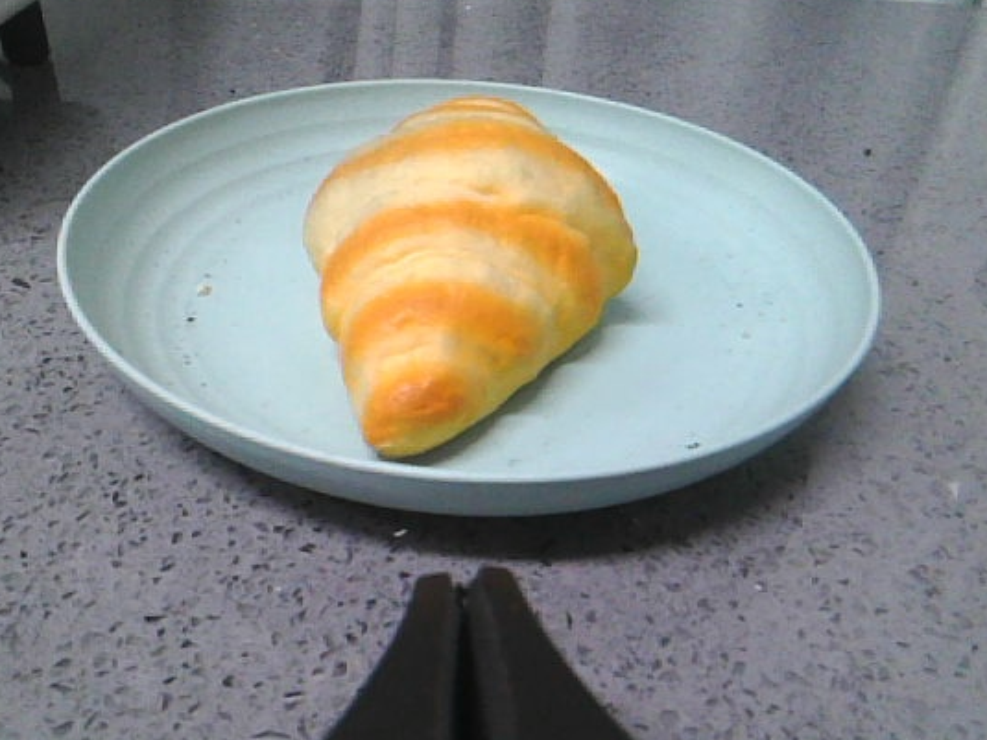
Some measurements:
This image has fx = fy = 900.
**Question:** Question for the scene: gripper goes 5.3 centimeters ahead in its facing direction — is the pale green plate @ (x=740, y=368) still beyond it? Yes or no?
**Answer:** yes

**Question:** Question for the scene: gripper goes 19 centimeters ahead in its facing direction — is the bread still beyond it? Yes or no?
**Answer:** no

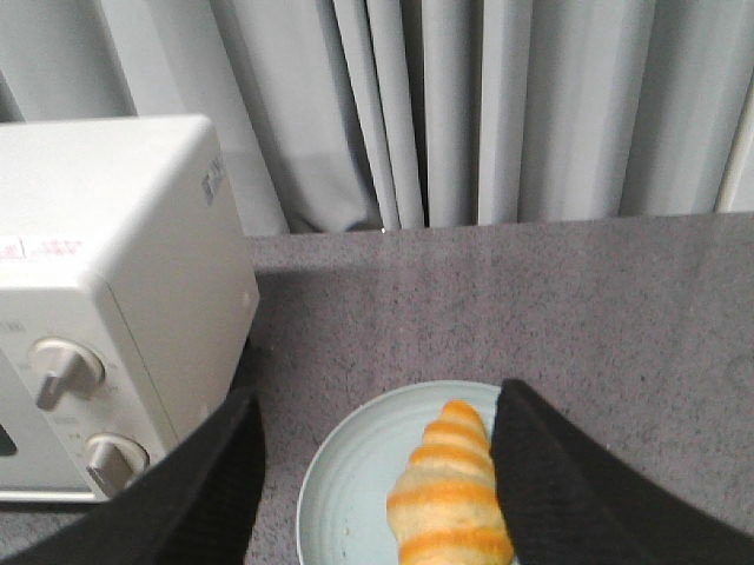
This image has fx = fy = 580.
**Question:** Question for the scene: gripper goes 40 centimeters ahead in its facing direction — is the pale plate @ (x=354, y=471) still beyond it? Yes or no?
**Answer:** no

